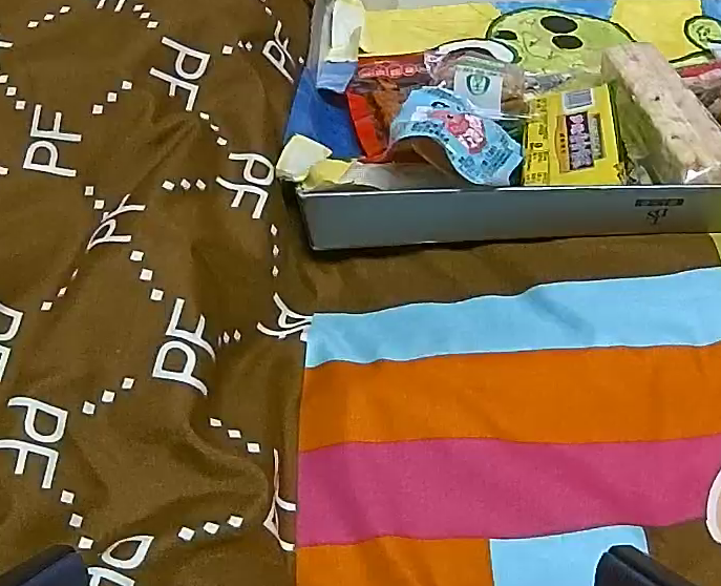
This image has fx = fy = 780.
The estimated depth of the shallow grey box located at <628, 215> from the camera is 346 mm.
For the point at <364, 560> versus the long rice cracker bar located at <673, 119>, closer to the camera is the point at <364, 560>.
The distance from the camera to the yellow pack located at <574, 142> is 373 mm.
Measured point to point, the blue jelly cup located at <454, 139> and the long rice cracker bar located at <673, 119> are 122 mm apart.
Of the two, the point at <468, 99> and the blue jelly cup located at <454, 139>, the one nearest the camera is the blue jelly cup located at <454, 139>.
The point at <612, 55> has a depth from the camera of 421 mm.
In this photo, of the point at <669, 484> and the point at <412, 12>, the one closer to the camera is the point at <669, 484>.
